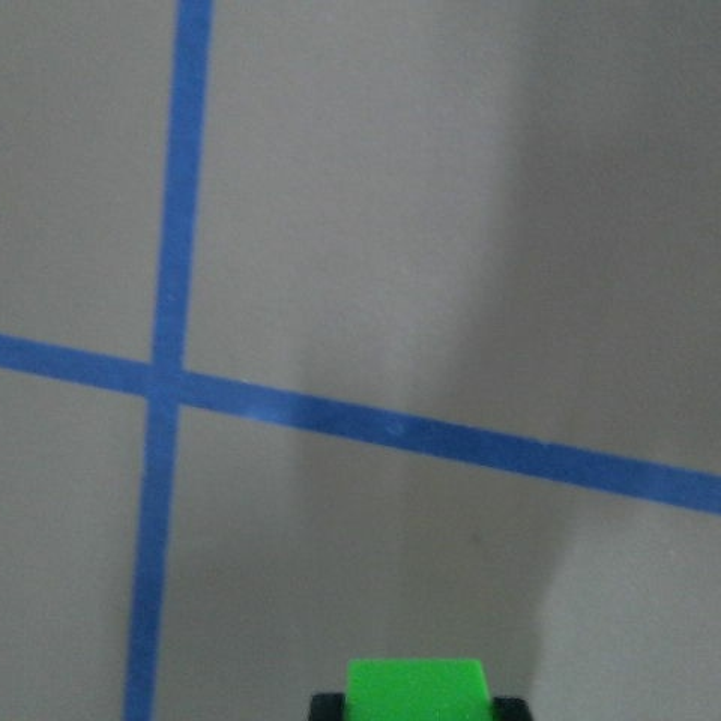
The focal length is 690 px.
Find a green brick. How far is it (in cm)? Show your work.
Position in the image: (416, 688)
Edge pixels: (346, 689), (487, 689)
Span in the image = 487 - 346 = 141 px
Actual span ~ 3.0 cm
Depth = focal length * actual span / span in the image = 690 * 3.0 / 141 = 14.7 cm
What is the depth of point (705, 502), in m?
0.177
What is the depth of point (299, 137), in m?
0.182
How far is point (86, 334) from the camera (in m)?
0.202
